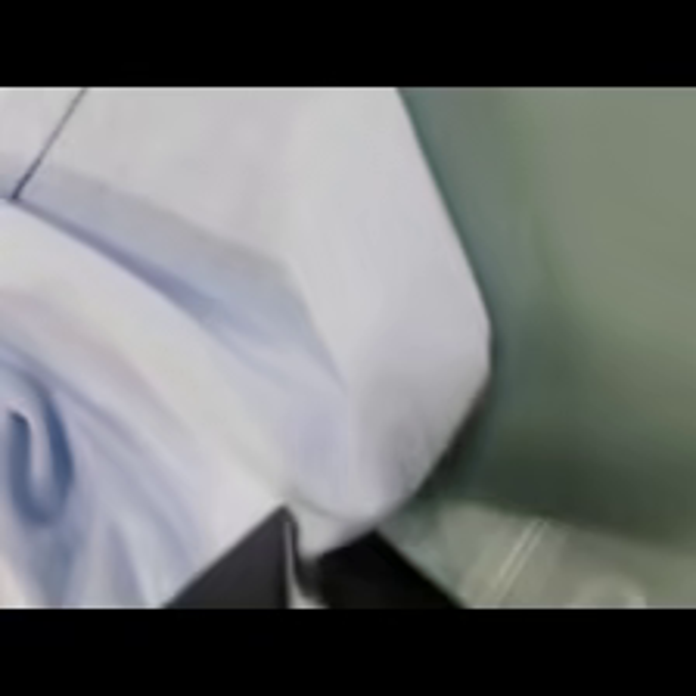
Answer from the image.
- distance camera to pixel (669, 405): 0.121 m
- viewer distance to pixel (629, 352): 0.121 m
- depth at pixel (240, 178): 0.152 m
- pixel (377, 299) distance from viewpoint: 0.144 m
- range offset pixel (343, 237) behind pixel (570, 293): 0.022 m
- pixel (489, 343) camera distance: 0.134 m
